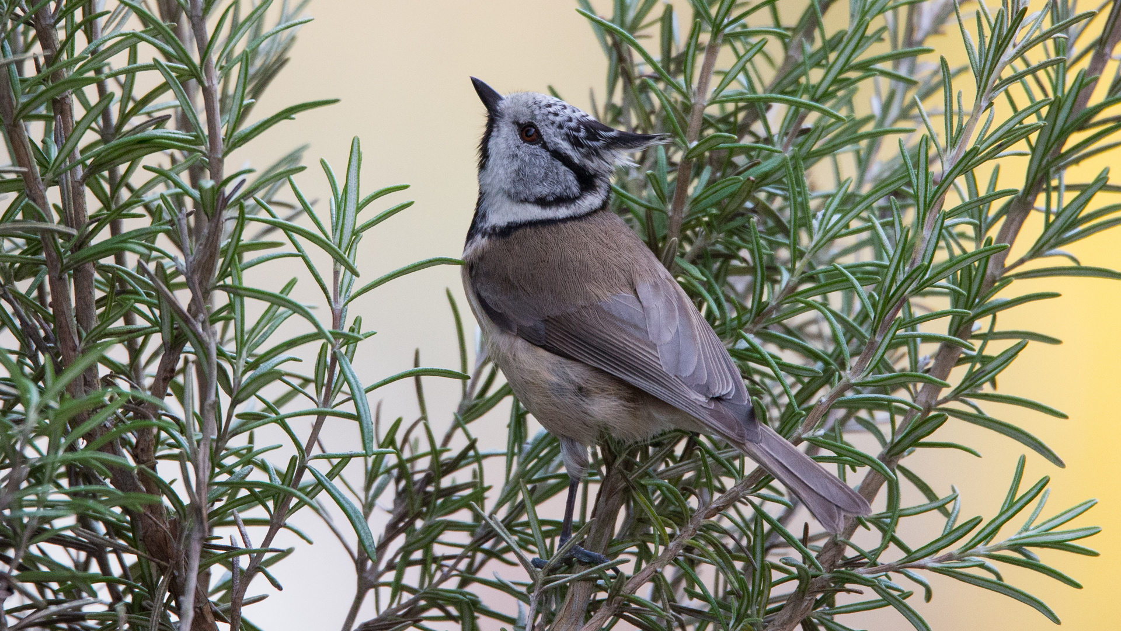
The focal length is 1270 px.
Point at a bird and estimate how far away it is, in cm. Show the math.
Pixel: (600, 307)
Edges: (472, 77), (835, 532)
Size in pixels = sqrt((835 - 472)^2 + (532 - 77)^2) = 582 px
Physical size: about 11.3 cm
Depth = focal length * physical size / size in pixels = 1270 * 11.3 / 582 = 24.7 cm
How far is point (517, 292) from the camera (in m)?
0.257
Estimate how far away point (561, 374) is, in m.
0.246
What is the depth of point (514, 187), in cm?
28.4
